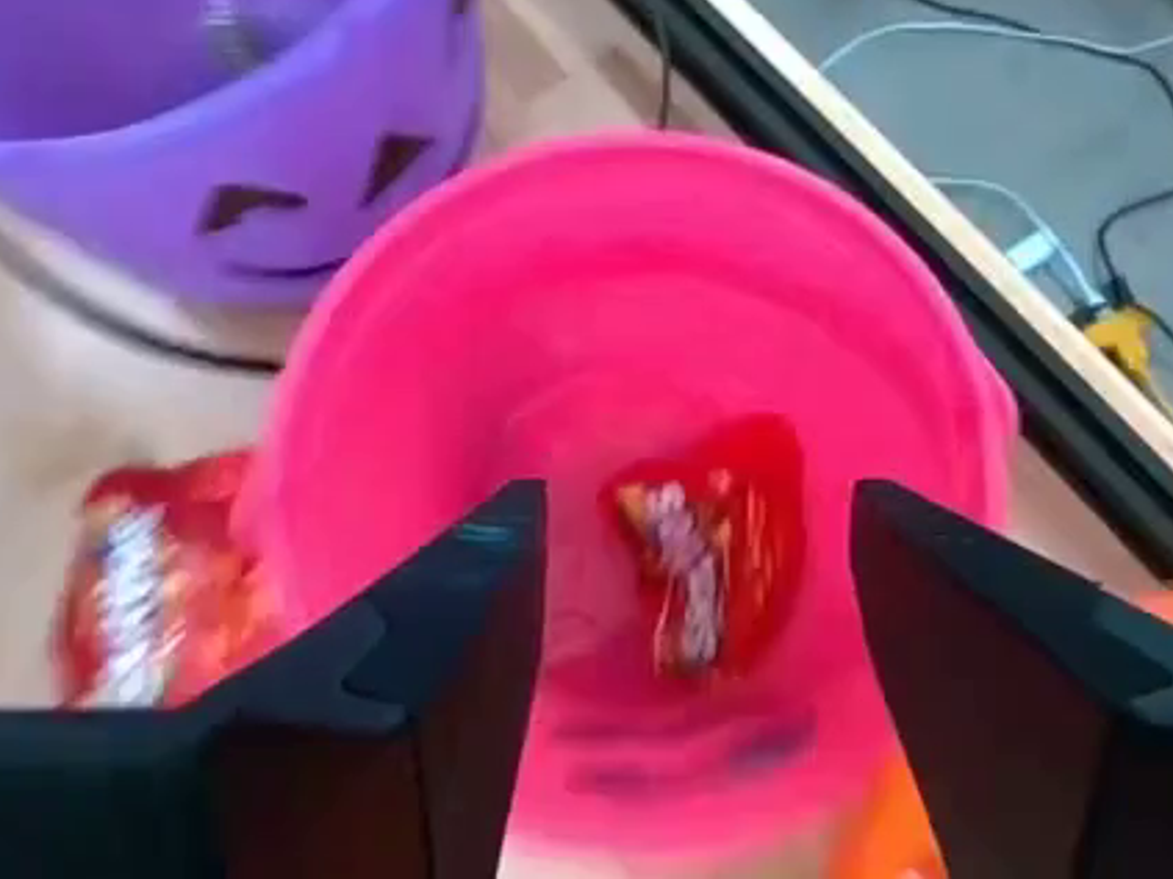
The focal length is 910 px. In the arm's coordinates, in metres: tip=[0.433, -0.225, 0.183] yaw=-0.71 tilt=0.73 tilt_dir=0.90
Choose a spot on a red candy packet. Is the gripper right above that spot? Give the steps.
Red candy packet: at (697, 544)
Going straight down, the gripper lands at: (695, 643)
Gap right in the picture ≈ 0.001 m
Gap up in the picture ≈ 0.028 m
Picture right, in the arm's axes = (cos(yaw), sin(yaw)) = (cos(-0.71), sin(-0.71)) = (0.758, -0.652)
Picture up, in the arm's axes = (-sin(yaw), cos(yaw)) = (0.652, 0.758)
Move = gap right * picture right + gap up * picture up = 0.001 * (0.758, -0.652) + 0.028 * (0.652, 0.758) = (0.019, 0.021) m
New position = tip + move = (0.433, -0.225) + (0.019, 0.021) = (0.452, -0.204) m
Distance to move = sqrt(0.019^2 + 0.021^2) = 0.028 m
Lined up (within 0.02 m)? 0.028 >= 0.02, so no
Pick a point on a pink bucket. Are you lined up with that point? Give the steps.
Pink bucket: at (617, 270)
Going straight down, the gripper lands at: (695, 643)
Gap right in the picture ≈ -0.021 m
Gap up in the picture ≈ 0.092 m
Picture right, in the arm's axes = (cos(yaw), sin(yaw)) = (cos(-0.71), sin(-0.71)) = (0.758, -0.652)
Picture up, in the arm's axes = (-sin(yaw), cos(yaw)) = (0.652, 0.758)
Move = gap right * picture right + gap up * picture up = -0.021 * (0.758, -0.652) + 0.092 * (0.652, 0.758) = (0.044, 0.083) m
New position = tip + move = (0.433, -0.225) + (0.044, 0.083) = (0.477, -0.142) m
Distance to move = sqrt(0.044^2 + 0.083^2) = 0.094 m
Lined up (within 0.02 m)? 0.094 >= 0.02, so no
